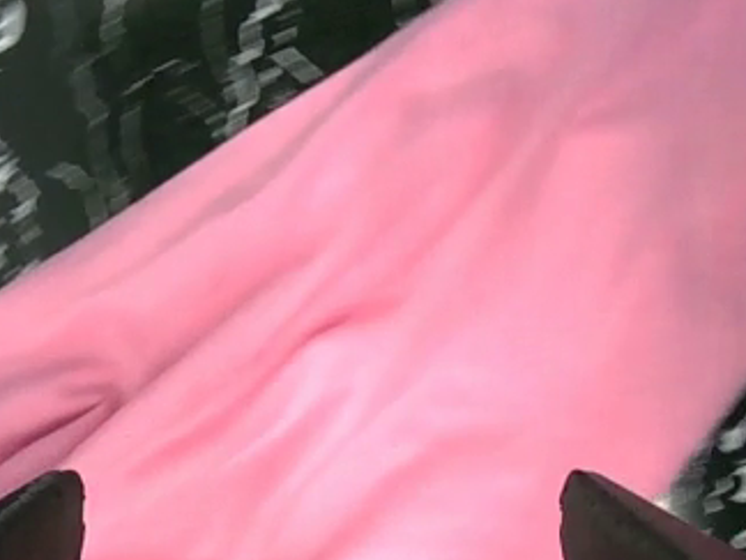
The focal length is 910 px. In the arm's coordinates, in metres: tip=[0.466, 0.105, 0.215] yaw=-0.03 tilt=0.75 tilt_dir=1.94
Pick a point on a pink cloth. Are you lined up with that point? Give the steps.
Pink cloth: pixel (486, 270)
Going straight down, the gripper lands at: (507, 327)
Gap right in the picture: about -0.008 m
Gap up in the picture: about 0.021 m
Picture right, in the arm's axes = (cos(yaw), sin(yaw)) = (cos(-0.03), sin(-0.03)) = (1.000, -0.030)
Picture up, in the arm's axes = (-sin(yaw), cos(yaw)) = (0.030, 1.000)
Move = gap right * picture right + gap up * picture up = -0.008 * (1.000, -0.030) + 0.021 * (0.030, 1.000) = (-0.007, 0.021) m
New position = tip + move = (0.466, 0.105) + (-0.007, 0.021) = (0.459, 0.126) m
Length of the move = sqrt((-0.007)^2 + 0.021^2) = 0.022 m
Lined up (within 0.02 m)? 0.022 >= 0.02, so no
